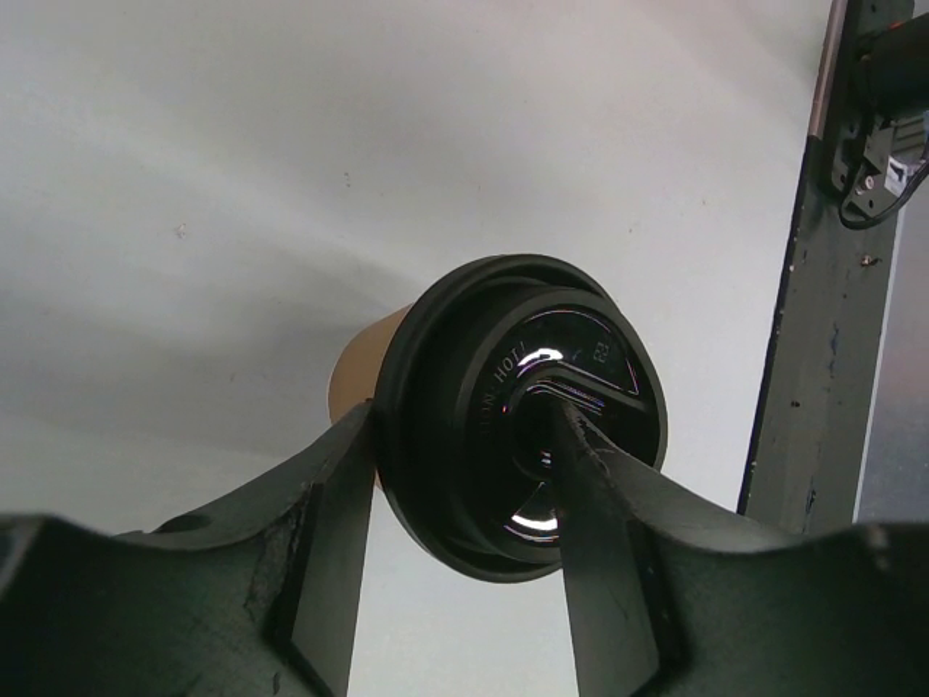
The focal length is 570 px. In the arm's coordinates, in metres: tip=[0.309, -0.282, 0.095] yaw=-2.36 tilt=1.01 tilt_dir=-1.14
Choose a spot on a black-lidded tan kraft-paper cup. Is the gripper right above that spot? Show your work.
Black-lidded tan kraft-paper cup: at (516, 414)
Going straight down, the gripper lands at: (462, 420)
Gap right in the image: about 0.004 m
Gap up in the image: about 0.001 m
Image right, in the arm's axes = (cos(yaw), sin(yaw)) = (cos(-2.36), sin(-2.36)) = (-0.710, -0.704)
Image up, in the arm's axes = (-sin(yaw), cos(yaw)) = (0.704, -0.710)
Move = gap right * image right + gap up * image up = 0.004 * (-0.710, -0.704) + 0.001 * (0.704, -0.710) = (-0.002, -0.004) m
Target = tip + move = (0.309, -0.282) + (-0.002, -0.004) = (0.307, -0.286) m
Length of the move = sqrt((-0.002)^2 + (-0.004)^2) = 0.004 m
Lined up (within 0.02 m)? 0.004 < 0.02, so yes
